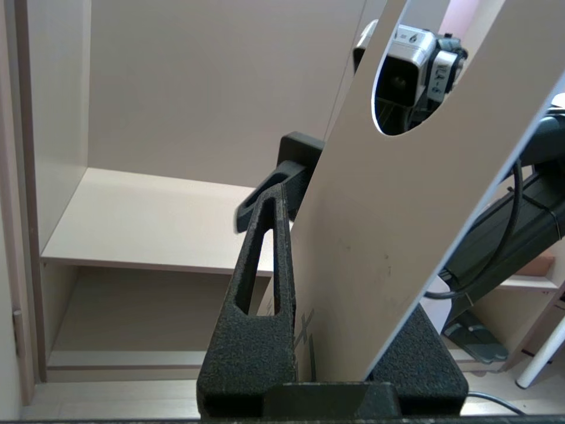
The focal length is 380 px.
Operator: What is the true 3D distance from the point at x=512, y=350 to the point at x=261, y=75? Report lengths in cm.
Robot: 124.7
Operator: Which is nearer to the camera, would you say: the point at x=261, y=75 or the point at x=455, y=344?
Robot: point at x=261, y=75
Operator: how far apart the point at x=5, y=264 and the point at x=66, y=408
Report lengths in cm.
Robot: 46.4
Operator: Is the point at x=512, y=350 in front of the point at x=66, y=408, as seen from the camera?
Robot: no
